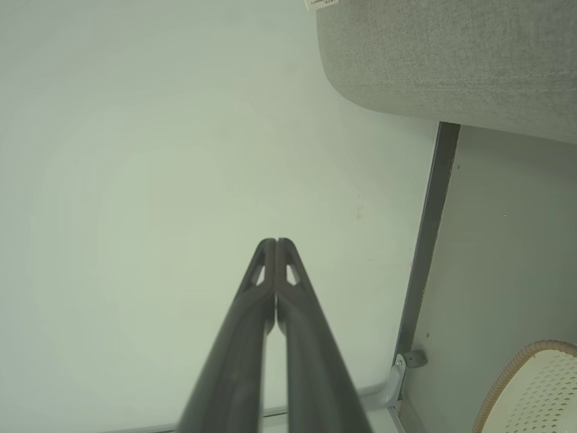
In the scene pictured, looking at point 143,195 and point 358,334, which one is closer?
point 143,195

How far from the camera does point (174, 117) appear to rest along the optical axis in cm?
53.9

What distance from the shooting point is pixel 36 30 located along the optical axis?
0.447 meters

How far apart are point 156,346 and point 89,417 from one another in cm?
35.0

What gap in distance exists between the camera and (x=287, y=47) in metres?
0.528

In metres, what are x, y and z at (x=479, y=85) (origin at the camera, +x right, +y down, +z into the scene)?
(0.116, -0.080, 0.181)

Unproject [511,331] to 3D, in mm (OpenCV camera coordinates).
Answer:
(436, 224, 543)

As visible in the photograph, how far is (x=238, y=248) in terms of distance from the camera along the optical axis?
0.667m

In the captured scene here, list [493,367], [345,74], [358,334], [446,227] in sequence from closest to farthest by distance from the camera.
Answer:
[345,74]
[493,367]
[446,227]
[358,334]

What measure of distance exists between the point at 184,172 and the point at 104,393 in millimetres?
681

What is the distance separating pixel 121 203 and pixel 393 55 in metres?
0.542

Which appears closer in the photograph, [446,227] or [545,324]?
[545,324]

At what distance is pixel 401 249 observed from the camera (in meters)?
0.757

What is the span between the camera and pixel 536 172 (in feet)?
1.609

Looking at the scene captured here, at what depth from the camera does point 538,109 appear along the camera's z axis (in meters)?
0.160

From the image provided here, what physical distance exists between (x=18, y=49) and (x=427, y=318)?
1055mm

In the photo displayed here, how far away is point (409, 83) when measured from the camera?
0.251 meters

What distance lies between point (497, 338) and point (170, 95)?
0.793 meters

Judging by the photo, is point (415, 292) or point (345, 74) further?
point (415, 292)

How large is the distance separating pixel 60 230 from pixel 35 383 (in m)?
0.480

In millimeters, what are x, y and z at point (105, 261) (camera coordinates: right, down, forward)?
(-395, 97, 618)

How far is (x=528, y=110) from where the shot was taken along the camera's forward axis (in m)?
0.166

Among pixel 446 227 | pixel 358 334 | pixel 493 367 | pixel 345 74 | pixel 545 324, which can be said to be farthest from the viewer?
pixel 358 334
